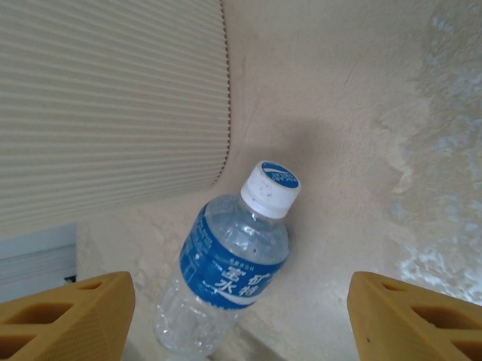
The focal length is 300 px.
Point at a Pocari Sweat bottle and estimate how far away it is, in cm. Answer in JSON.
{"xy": [235, 250], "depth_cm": 16.8}
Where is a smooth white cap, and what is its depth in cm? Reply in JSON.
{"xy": [269, 191], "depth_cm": 16.4}
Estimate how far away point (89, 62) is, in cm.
15.1
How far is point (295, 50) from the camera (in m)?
0.196
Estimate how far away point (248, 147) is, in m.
0.230
